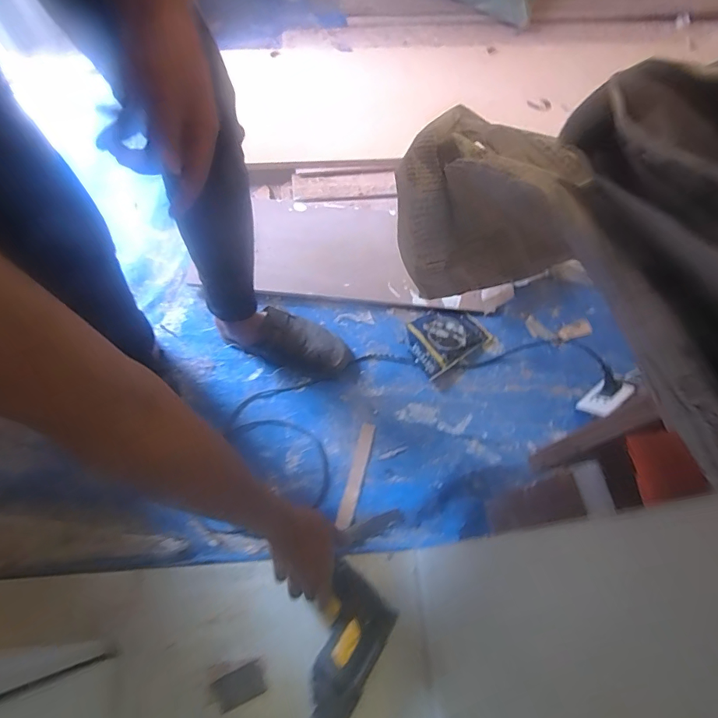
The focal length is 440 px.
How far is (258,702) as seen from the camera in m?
0.604

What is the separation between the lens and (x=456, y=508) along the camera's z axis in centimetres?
80.8

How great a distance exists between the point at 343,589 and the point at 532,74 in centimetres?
148.4

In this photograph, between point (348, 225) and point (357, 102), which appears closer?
point (348, 225)

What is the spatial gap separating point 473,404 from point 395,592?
413 millimetres

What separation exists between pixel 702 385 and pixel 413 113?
1.447 metres

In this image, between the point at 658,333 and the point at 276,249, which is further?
the point at 276,249

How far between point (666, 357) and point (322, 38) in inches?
60.78

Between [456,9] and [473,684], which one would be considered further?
[456,9]

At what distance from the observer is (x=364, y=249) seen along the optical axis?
42.36 inches

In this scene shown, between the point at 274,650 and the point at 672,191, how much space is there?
704 millimetres

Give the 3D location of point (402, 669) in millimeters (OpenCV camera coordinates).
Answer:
(62, 439, 621)

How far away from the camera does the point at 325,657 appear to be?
1.866 ft

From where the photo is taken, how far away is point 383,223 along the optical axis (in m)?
1.077

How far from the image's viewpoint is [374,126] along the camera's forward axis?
1393mm

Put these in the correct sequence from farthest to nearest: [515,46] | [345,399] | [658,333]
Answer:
[515,46] > [345,399] > [658,333]

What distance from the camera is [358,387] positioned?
36.21 inches

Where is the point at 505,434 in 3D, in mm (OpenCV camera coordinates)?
(292, 151, 876)

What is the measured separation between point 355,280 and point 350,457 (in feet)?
1.400

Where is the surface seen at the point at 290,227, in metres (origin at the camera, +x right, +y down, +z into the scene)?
(-0.166, -0.316, 1.061)

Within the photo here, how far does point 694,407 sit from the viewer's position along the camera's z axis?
0.532ft

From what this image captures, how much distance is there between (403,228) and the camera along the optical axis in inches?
14.68

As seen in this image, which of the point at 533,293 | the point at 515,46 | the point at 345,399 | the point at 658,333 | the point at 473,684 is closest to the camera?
the point at 658,333
